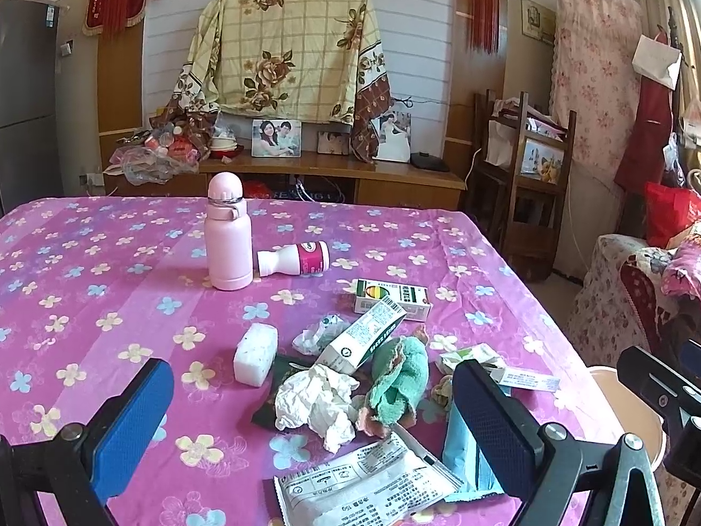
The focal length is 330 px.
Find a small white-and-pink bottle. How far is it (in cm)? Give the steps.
Position in the image: (295, 258)
Opposite edges: (255, 263), (329, 256)
Apparent span = sqrt((329 - 255)**2 + (263 - 256)**2) = 74 px
Actual span ~ 11.4 cm
Distance from the camera = focal length * actual span / apparent span = 330 * 11.4 / 74 = 50.8 cm
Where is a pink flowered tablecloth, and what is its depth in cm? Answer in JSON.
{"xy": [44, 285], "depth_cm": 44.4}
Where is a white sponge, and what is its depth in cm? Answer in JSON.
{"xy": [255, 354], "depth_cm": 31.6}
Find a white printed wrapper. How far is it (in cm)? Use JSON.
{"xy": [360, 494], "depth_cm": 20.0}
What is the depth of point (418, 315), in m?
0.427
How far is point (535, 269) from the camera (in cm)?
138.8
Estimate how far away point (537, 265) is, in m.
1.379
